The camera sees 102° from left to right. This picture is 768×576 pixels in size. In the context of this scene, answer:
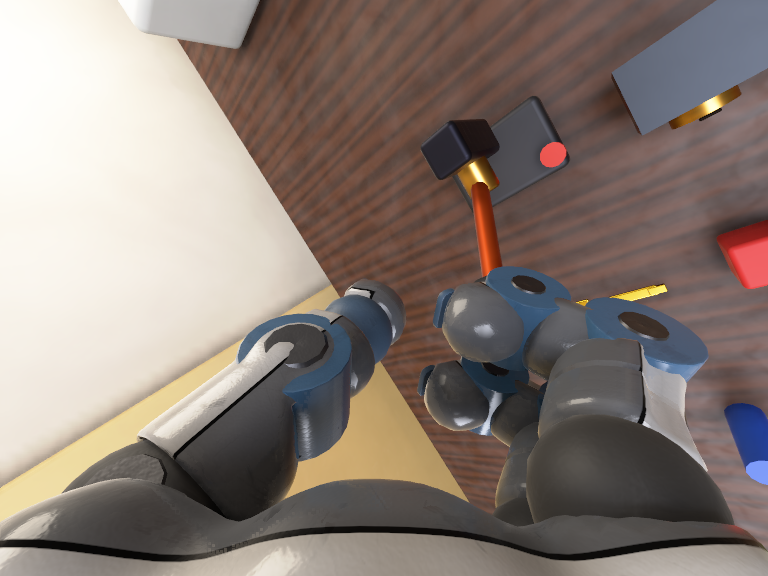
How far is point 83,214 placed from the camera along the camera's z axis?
61.6 cm

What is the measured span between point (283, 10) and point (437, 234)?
449mm

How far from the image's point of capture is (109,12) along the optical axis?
0.79 meters

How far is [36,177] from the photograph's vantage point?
0.59 metres

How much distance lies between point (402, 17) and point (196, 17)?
1.080 ft

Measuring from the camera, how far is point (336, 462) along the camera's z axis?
737mm

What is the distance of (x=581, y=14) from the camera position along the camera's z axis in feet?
1.08

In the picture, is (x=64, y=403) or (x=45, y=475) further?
(x=64, y=403)

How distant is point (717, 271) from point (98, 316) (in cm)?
95.0

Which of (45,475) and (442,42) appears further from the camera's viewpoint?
(45,475)

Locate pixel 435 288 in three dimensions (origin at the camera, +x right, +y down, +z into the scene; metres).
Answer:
(0.096, 0.001, 0.579)

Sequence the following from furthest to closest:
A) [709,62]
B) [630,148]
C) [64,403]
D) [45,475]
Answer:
1. [64,403]
2. [45,475]
3. [630,148]
4. [709,62]

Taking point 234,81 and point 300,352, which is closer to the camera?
point 300,352

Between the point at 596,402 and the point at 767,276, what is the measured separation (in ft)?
1.38

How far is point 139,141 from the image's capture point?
73.3 cm

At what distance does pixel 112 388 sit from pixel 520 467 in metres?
0.73

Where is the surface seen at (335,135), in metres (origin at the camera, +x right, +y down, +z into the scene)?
(-0.087, -0.275, 0.558)

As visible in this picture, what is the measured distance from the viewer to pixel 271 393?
0.06 meters

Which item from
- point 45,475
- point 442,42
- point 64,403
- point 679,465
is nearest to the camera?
point 679,465

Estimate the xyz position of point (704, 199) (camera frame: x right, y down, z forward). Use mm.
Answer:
(351, -97, 339)

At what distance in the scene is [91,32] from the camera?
742mm

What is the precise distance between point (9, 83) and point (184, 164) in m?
0.30

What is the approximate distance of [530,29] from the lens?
0.36 metres
